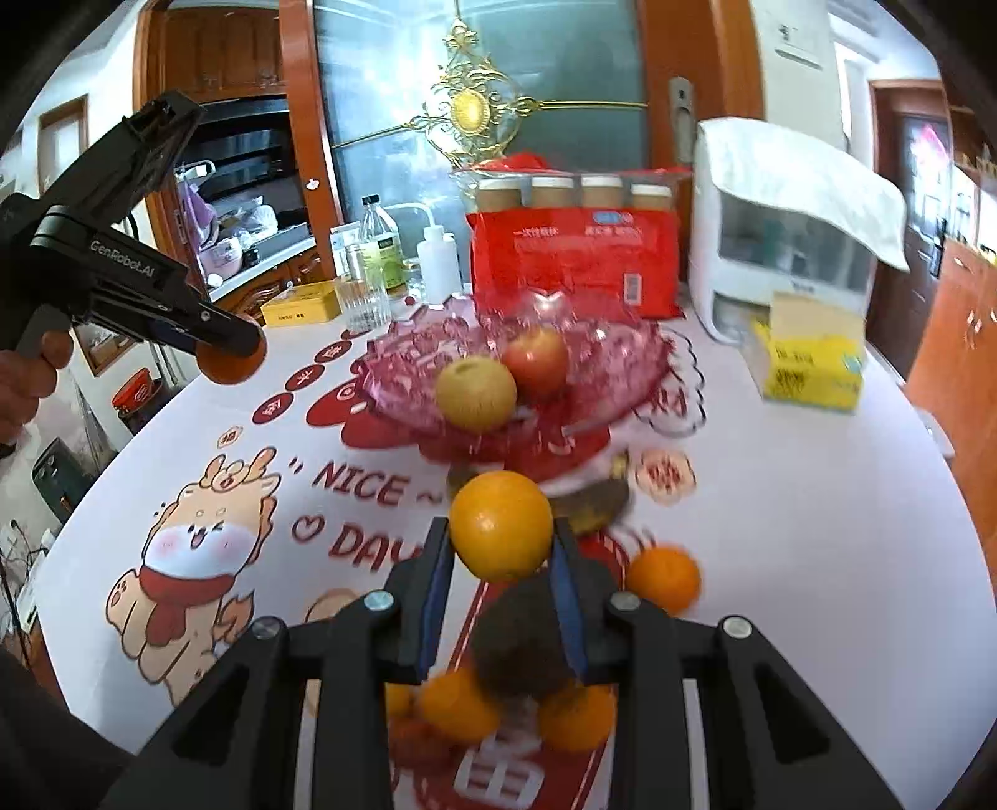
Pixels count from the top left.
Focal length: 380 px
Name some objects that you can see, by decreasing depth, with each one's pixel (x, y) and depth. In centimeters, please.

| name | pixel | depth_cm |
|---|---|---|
| yellow cardboard box | [318, 302] | 59.0 |
| clear drinking glass | [362, 298] | 52.8 |
| red plastic package | [629, 255] | 43.1 |
| pink glass fruit bowl | [618, 358] | 34.7 |
| red apple | [538, 360] | 33.1 |
| brown banana | [594, 506] | 23.3 |

